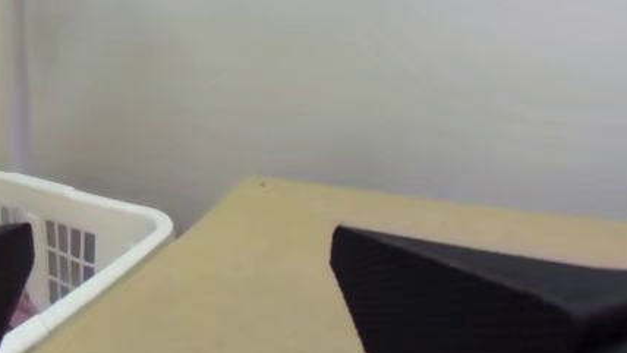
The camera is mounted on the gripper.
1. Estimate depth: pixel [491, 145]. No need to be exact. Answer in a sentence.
From the viewpoint of this photo, pixel [491, 145] is 627 mm away.
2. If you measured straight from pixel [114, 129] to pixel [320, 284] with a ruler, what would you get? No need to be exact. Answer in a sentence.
As the crow flies, pixel [114, 129] to pixel [320, 284] is 463 mm.
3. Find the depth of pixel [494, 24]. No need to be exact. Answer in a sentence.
The distance between the lens and pixel [494, 24] is 582 mm.
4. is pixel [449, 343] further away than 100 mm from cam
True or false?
False
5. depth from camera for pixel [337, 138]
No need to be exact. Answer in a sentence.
Measured from the camera, pixel [337, 138] is 663 mm away.
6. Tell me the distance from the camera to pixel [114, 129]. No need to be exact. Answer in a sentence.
In camera coordinates, pixel [114, 129] has a depth of 710 mm.
